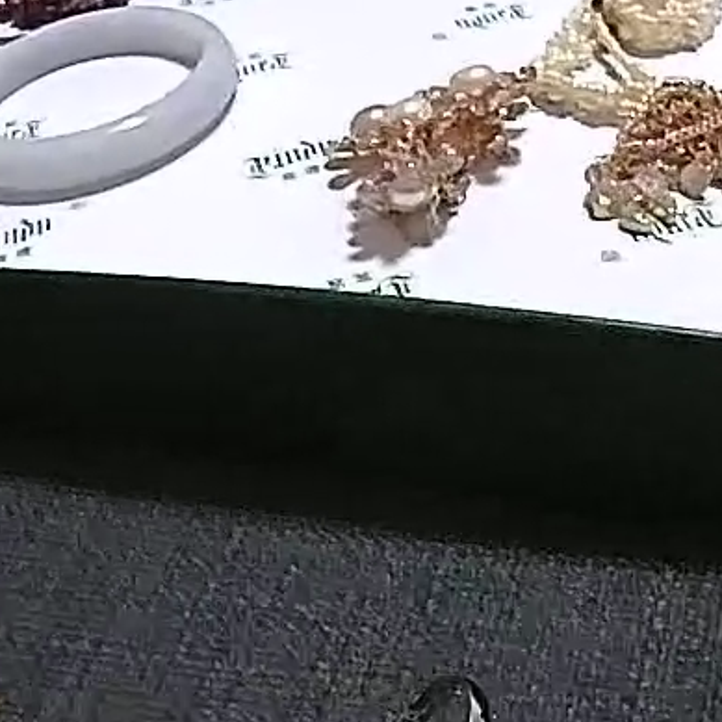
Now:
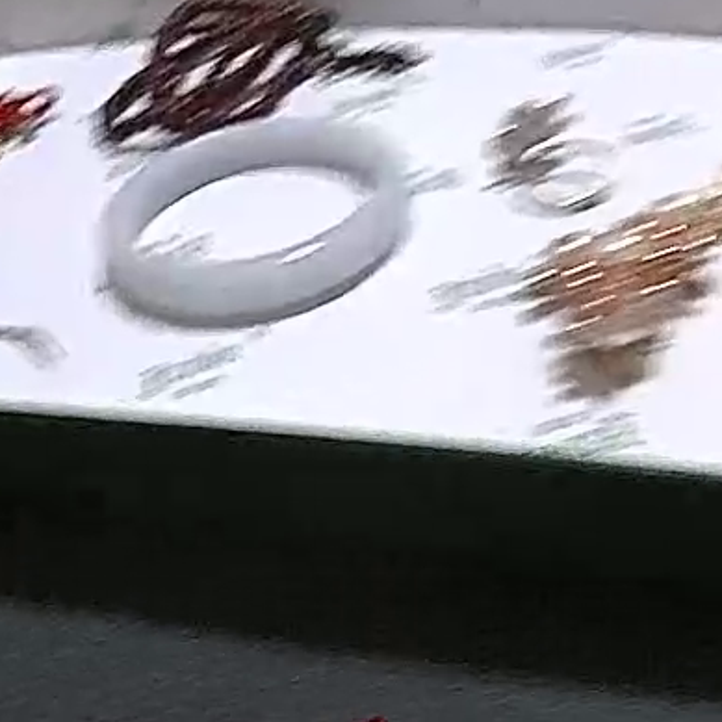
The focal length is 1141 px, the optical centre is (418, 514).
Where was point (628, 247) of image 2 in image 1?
[428, 112]
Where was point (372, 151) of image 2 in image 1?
[204, 37]
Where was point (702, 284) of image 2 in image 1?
[510, 153]
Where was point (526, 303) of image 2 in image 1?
[336, 171]
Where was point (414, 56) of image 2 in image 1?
out of view
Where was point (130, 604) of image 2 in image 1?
out of view
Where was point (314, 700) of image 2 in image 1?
[82, 538]
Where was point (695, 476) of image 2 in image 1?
[417, 305]
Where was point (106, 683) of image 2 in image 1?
out of view
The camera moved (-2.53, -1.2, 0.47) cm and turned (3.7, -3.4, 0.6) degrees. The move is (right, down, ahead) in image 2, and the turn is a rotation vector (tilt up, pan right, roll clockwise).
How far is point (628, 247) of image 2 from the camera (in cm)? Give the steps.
Same point in image 1: (428, 112)
Lens distortion: too large to triangulate
Depth ≈ 20.5 cm
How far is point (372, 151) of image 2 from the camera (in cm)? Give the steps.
Same point in image 1: (204, 37)
Lens distortion: too large to triangulate
Depth ≈ 24.7 cm
